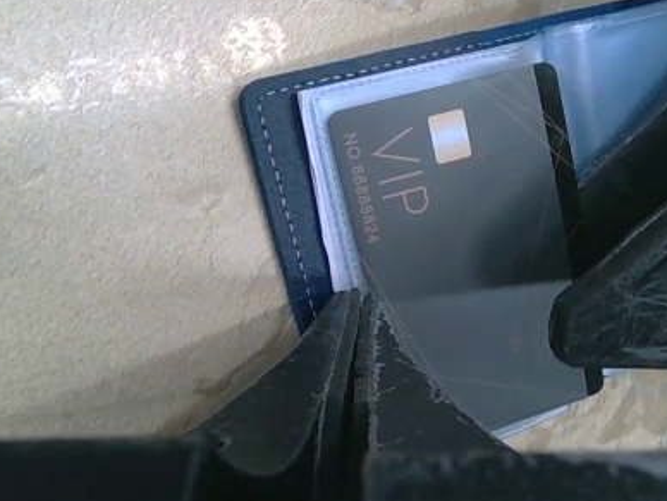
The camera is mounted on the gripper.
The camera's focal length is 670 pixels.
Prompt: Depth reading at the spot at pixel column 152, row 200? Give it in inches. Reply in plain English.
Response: The distance from the camera to the spot at pixel column 152, row 200 comes out to 5.2 inches.

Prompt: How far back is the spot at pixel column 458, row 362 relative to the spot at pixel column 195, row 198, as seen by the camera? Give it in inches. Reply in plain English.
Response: Along the optical axis, the spot at pixel column 458, row 362 is offset behind the spot at pixel column 195, row 198 by 0.9 inches.

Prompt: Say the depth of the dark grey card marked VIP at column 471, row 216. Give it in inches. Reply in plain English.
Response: Seen from the camera, the dark grey card marked VIP at column 471, row 216 lies at a depth of 6.0 inches.

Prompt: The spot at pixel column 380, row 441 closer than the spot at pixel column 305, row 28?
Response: Yes

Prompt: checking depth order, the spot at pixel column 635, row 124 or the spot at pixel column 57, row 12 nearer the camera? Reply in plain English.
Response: In this photo, of the spot at pixel column 635, row 124 and the spot at pixel column 57, row 12, the one closer to the camera is the spot at pixel column 57, row 12.

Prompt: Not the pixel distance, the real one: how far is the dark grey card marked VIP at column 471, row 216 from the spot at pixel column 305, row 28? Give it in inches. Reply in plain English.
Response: A string stretched from the dark grey card marked VIP at column 471, row 216 to the spot at pixel column 305, row 28 would measure 2.2 inches.

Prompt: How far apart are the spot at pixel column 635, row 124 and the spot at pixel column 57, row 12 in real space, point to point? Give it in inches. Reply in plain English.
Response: Between the spot at pixel column 635, row 124 and the spot at pixel column 57, row 12, the distance is 5.1 inches.

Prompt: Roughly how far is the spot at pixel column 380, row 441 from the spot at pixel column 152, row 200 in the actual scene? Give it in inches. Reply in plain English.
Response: The real-world distance between the spot at pixel column 380, row 441 and the spot at pixel column 152, row 200 is approximately 3.0 inches.

